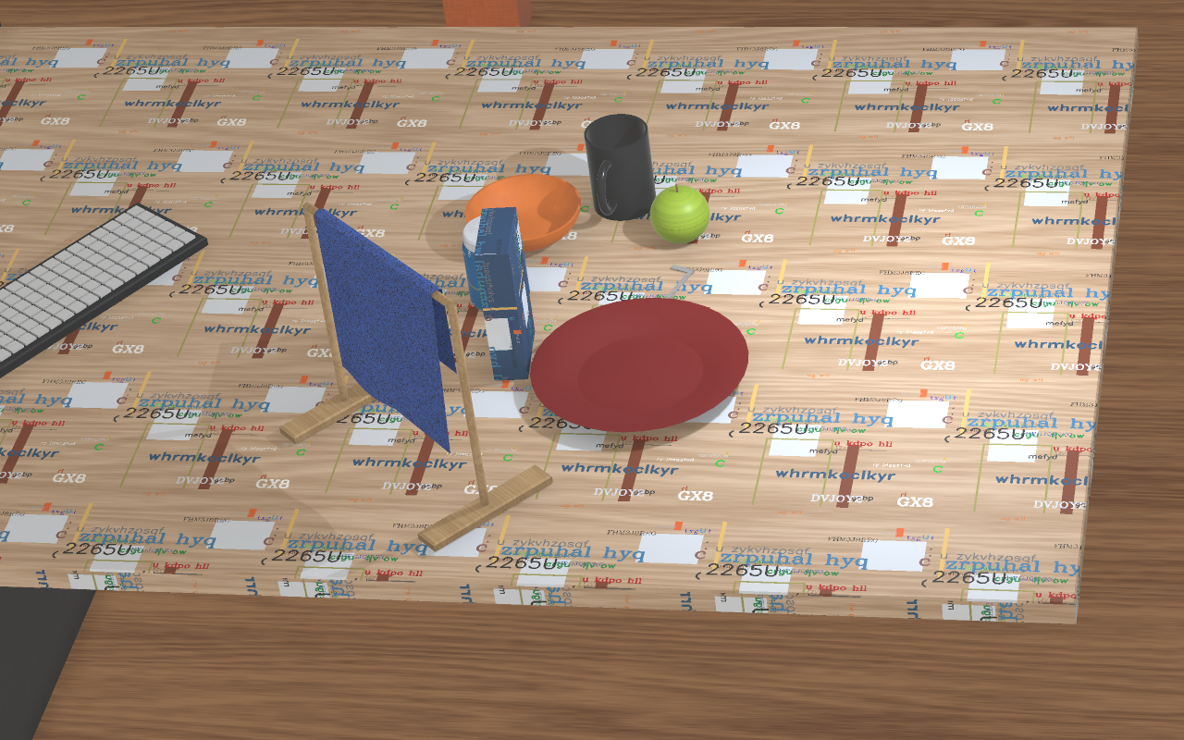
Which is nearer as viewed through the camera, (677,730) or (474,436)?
(474,436)

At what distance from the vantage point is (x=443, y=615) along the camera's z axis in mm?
5027

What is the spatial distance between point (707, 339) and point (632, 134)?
1.131 feet

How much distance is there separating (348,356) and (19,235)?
0.638 meters

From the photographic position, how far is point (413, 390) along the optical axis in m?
3.782

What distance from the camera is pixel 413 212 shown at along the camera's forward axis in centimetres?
427.8

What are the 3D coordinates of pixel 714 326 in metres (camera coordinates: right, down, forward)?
(0.138, -0.049, 4.001)

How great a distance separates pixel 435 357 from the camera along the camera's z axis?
12.158 ft

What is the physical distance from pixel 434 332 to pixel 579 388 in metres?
0.317

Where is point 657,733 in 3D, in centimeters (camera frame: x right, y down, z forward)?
(8.8, 49.1, 478.4)

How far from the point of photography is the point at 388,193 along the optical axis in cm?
431.5

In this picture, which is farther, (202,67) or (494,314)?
(202,67)

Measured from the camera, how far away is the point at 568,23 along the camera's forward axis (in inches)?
246.15

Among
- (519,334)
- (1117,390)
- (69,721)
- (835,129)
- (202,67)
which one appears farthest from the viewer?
(1117,390)

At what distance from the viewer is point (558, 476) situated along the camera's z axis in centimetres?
384.4

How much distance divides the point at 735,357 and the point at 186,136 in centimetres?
89.4

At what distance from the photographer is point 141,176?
440.8 cm
